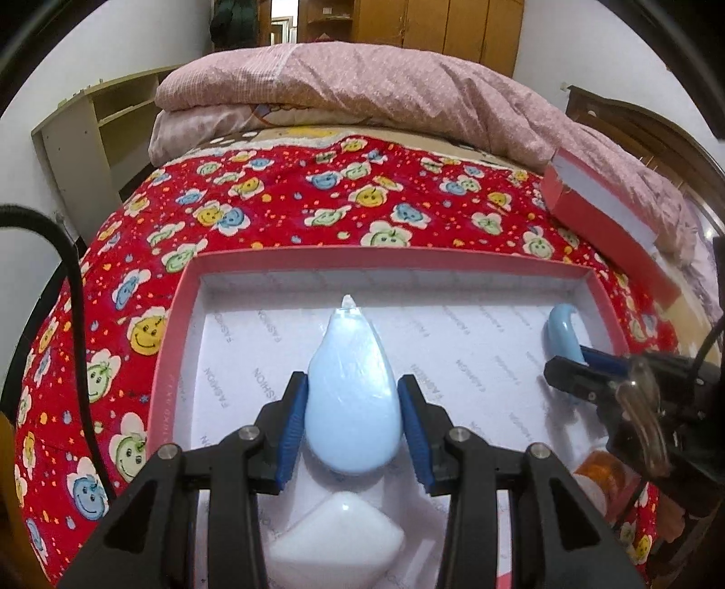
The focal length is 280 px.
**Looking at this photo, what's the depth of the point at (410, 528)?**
97 mm

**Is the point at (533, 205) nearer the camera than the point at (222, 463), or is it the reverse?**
The point at (222, 463)

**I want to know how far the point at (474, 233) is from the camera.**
232 mm

